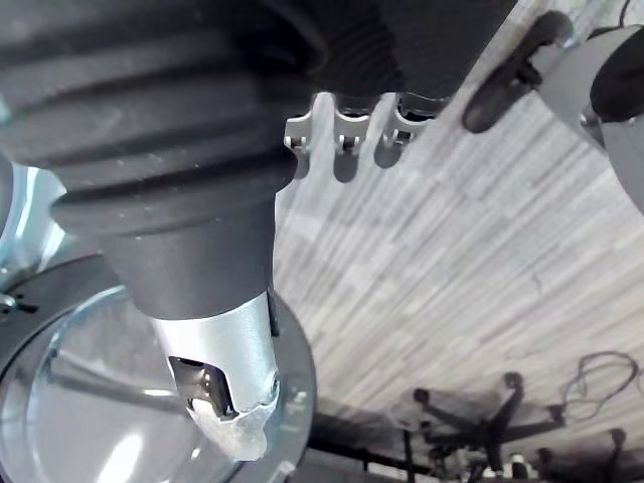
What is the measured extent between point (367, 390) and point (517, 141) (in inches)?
39.02

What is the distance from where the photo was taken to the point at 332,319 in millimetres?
931

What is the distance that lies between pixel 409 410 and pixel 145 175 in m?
1.446

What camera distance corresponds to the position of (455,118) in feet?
1.797

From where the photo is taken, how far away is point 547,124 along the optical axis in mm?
541

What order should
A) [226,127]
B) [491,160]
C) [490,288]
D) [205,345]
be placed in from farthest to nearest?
[490,288] > [491,160] > [205,345] > [226,127]

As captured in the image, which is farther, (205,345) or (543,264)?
(543,264)

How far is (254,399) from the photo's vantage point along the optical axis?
84 millimetres

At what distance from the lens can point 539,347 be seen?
3.142 feet

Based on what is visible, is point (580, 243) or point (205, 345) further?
point (580, 243)

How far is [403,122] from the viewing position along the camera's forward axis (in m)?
0.145

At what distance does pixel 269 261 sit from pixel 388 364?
1.104 m

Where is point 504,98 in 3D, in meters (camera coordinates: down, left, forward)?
(-0.253, -0.312, 0.500)

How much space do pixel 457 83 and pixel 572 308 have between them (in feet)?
3.403

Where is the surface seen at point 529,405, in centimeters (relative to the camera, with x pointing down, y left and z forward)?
(58.8, -82.6, 116.2)

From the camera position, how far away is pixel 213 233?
0.057 m

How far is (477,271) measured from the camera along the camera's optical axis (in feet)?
2.555

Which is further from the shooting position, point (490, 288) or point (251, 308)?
point (490, 288)

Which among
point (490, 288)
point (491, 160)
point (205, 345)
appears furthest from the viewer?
point (490, 288)

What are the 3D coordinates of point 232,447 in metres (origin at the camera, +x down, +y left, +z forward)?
(0.058, 0.024, 0.089)

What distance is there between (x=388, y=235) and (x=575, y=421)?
1236 millimetres

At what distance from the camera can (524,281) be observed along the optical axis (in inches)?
31.27

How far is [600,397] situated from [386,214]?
1.166 metres
